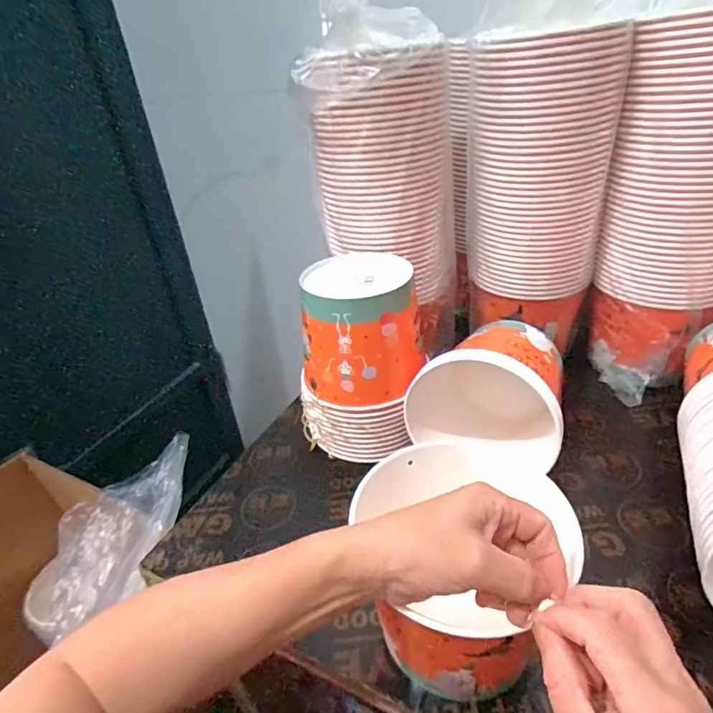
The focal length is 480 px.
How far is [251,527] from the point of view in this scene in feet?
1.746

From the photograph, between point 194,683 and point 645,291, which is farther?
point 645,291

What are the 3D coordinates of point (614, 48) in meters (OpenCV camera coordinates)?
(0.266, -0.318, 0.490)

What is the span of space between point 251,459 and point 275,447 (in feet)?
0.116

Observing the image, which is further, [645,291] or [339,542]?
[645,291]

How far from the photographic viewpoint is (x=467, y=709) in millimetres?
365

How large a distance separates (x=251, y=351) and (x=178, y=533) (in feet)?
3.703

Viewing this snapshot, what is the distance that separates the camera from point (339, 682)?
1.295ft

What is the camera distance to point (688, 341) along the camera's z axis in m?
0.595

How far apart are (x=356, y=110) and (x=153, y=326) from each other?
1.110 meters

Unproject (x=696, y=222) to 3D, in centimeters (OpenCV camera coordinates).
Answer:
(38.5, -15.2, 53.7)

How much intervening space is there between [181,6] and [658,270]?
1298mm

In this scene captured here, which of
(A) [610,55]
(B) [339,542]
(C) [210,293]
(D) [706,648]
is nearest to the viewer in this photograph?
(B) [339,542]

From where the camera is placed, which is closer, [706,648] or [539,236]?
[706,648]

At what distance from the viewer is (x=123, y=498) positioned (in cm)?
75.0

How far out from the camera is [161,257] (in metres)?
1.396

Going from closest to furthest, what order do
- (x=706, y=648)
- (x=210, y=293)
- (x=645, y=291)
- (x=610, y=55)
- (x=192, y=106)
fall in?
1. (x=706, y=648)
2. (x=610, y=55)
3. (x=645, y=291)
4. (x=192, y=106)
5. (x=210, y=293)

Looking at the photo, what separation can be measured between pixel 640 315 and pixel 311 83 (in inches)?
19.01

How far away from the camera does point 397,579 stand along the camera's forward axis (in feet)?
0.894

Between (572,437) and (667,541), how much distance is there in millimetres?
159

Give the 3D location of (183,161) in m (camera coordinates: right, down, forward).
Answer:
(-0.480, -0.542, 1.317)

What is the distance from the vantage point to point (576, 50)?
49.9cm

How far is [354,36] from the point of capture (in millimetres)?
492
